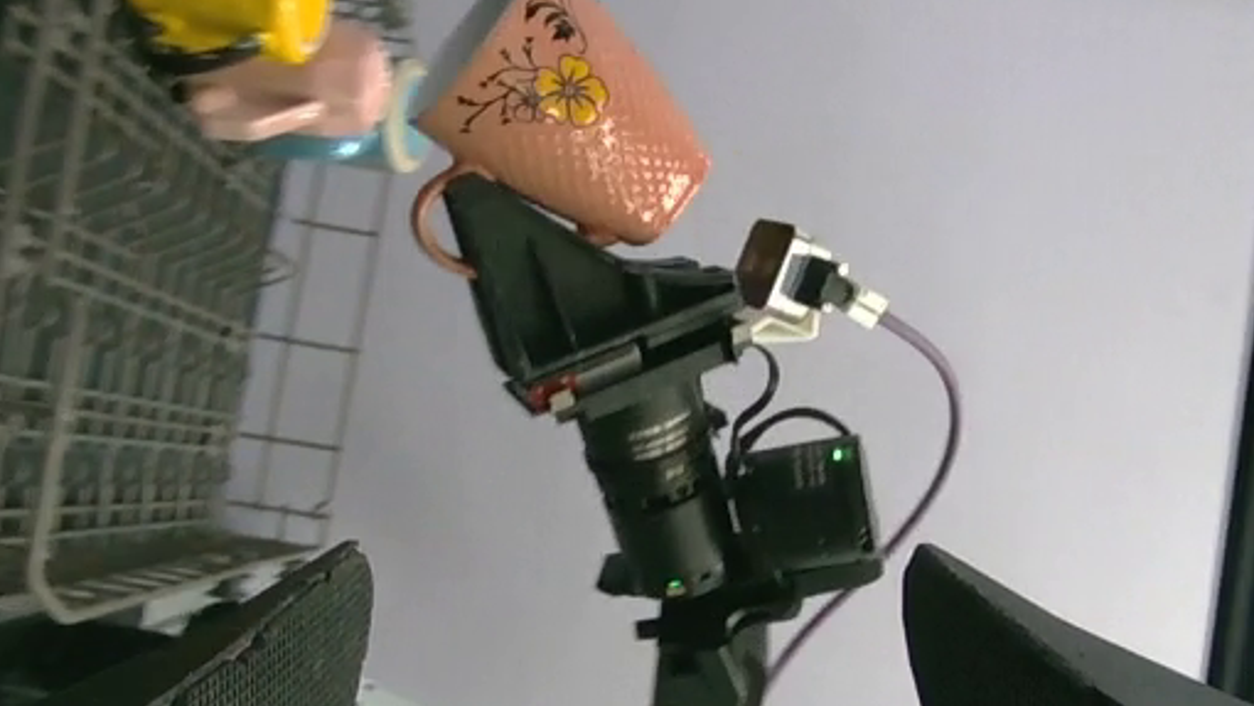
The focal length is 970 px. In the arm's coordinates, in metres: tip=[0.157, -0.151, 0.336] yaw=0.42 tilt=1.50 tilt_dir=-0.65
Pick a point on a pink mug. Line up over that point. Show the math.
Pink mug: pixel (542, 99)
Where the gripper would land: left of the image
Error right in the image ≈ 0.053 m
Error up in the image ≈ -0.217 m
Image right, in the arm's axes = (cos(yaw), sin(yaw)) = (cos(0.42), sin(0.42)) = (0.913, 0.408)
Image up, in the arm's axes = (-sin(yaw), cos(yaw)) = (-0.408, 0.913)
Move = error right × image right + error up × image up = 0.053 × (0.913, 0.408) + (-0.217) × (-0.408, 0.913) = (0.137, -0.176) m
New position = tip + move = (0.157, -0.151) + (0.137, -0.176) = (0.294, -0.327) m
Length of the move = √(0.137² + (-0.176)²) = 0.223 m
Lined up before the move (within 0.02 m)? 0.223 ≥ 0.02, so no
